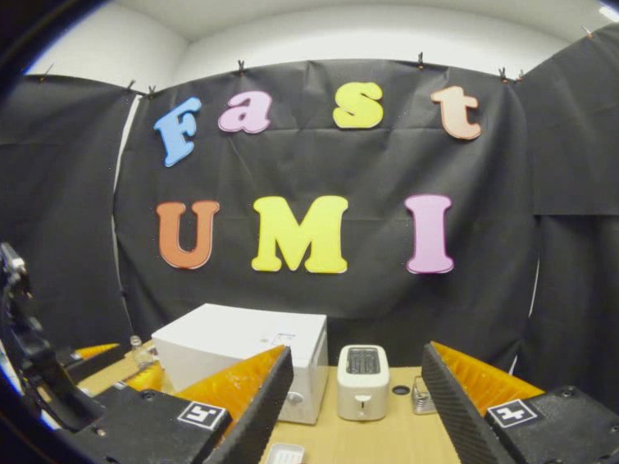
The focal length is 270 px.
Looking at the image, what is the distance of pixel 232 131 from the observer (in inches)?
39.54

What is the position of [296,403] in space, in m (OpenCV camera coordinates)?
(-0.045, 0.422, 0.460)

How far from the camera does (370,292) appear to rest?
0.878 metres

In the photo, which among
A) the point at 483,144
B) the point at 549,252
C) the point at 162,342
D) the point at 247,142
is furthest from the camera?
the point at 247,142

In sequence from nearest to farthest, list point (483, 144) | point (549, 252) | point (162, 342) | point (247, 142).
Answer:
point (162, 342), point (549, 252), point (483, 144), point (247, 142)

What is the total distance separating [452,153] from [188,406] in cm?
103.1

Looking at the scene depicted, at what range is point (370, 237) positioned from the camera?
0.900m

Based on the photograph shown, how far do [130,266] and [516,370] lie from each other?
1.883 meters

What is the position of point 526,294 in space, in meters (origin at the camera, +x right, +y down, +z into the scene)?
(0.845, 0.271, 0.742)

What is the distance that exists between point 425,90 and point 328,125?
448 millimetres

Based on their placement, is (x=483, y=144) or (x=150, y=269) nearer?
(x=483, y=144)

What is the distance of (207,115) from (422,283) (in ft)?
3.949

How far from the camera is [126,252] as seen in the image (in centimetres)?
104.1

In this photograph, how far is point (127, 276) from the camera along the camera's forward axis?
3.506ft

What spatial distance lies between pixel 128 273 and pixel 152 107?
0.954 m

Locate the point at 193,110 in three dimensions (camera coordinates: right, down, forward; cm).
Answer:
(-56.1, -64.4, 102.2)

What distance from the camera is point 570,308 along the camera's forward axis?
1.627ft

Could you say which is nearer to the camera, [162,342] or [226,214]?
[162,342]

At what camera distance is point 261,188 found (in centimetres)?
99.2

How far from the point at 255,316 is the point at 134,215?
33.42 inches

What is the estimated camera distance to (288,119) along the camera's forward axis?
970mm

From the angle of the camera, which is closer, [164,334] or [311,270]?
[164,334]

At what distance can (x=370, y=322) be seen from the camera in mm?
872
